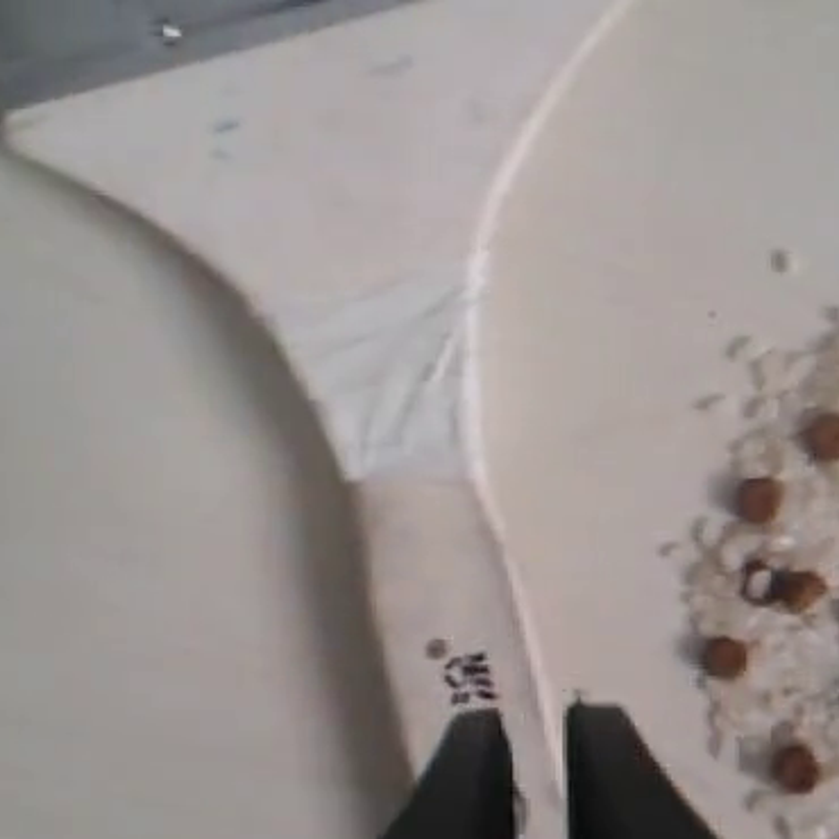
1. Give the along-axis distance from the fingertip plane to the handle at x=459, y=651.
6.6 cm.
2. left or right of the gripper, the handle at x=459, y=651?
Left.
